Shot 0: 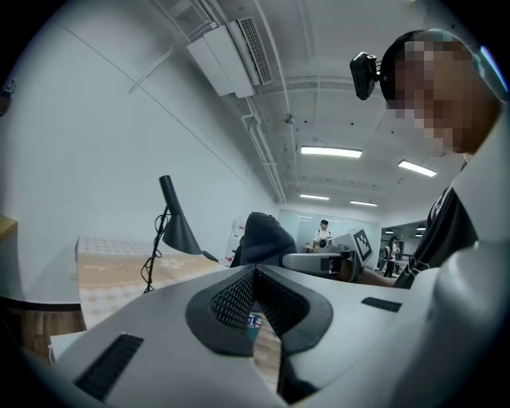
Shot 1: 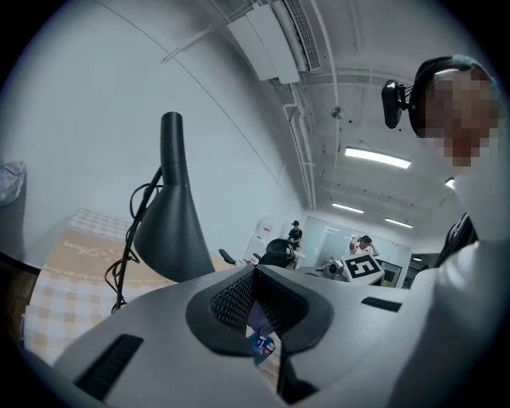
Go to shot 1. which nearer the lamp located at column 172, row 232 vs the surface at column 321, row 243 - the lamp located at column 172, row 232
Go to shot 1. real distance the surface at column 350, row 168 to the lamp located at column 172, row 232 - 4.40 meters
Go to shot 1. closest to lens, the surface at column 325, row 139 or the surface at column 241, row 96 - the surface at column 241, row 96
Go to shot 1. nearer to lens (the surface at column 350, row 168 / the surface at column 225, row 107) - the surface at column 225, row 107
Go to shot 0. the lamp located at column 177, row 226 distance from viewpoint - 0.38 meters
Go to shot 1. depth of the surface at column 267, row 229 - 2.30 meters
